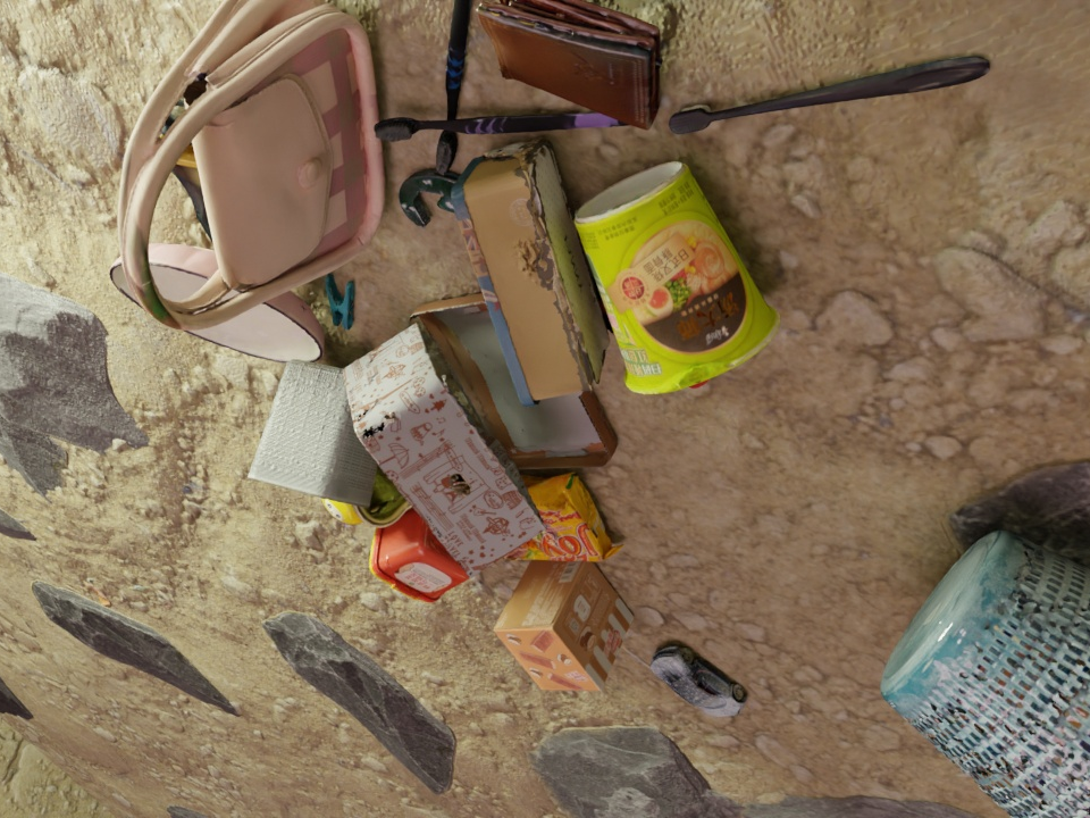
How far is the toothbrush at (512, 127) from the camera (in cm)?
70.1
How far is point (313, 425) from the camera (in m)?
0.899
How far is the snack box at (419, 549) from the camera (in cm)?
105.0
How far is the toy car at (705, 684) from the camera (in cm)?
104.9
